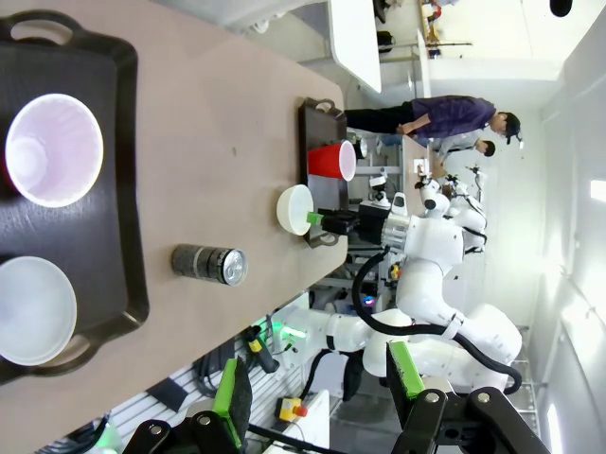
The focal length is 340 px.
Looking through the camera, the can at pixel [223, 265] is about 49.9 cm away.
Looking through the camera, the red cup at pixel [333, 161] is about 94.0 cm away.
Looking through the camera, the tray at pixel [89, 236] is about 40.3 cm away.
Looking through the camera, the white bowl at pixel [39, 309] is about 31.7 cm away.
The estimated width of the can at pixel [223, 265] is 5.1 cm.
